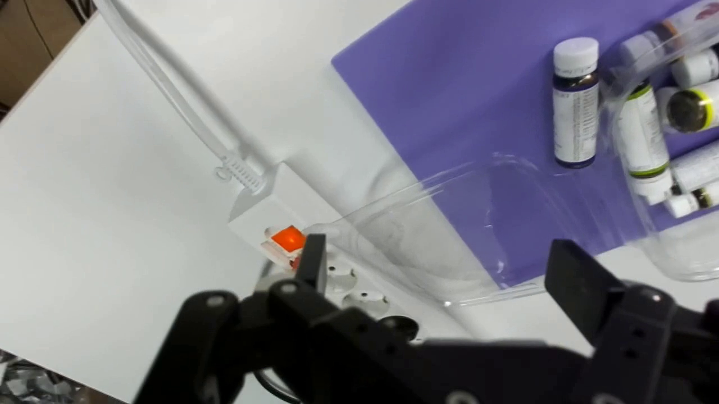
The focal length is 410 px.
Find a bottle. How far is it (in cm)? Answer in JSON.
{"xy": [575, 107], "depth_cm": 25.0}
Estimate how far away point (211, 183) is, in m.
0.314
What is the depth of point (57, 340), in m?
0.458
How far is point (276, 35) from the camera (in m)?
0.244
